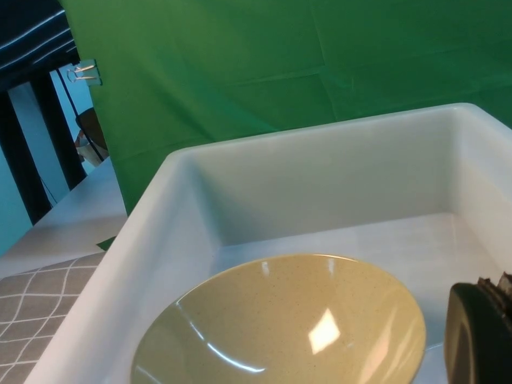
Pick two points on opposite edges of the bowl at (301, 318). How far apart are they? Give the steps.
True size ≈ 22.0 cm
Edges: (156, 319), (423, 319)
Size in the image = 423 - 156 = 267 px
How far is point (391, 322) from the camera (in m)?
0.40
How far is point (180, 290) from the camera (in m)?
0.52
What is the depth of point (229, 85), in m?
0.68
